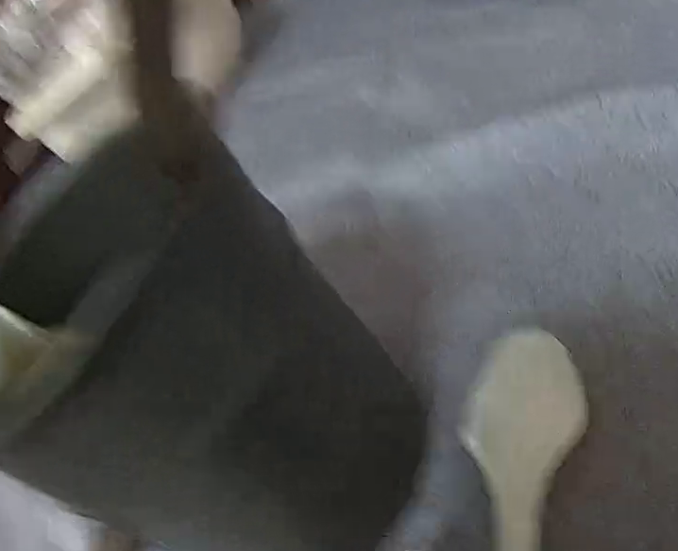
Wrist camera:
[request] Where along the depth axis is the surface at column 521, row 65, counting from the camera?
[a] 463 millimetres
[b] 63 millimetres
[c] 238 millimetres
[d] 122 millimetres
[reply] c
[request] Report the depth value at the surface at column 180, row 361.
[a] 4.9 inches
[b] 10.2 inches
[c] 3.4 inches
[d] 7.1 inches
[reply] c
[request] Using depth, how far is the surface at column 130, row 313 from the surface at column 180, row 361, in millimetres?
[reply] 12 millimetres.
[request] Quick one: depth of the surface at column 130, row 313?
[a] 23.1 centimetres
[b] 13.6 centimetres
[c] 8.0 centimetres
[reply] c
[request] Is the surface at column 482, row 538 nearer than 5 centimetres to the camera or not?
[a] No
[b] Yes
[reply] a
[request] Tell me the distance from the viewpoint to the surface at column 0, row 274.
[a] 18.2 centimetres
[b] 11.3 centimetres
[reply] b
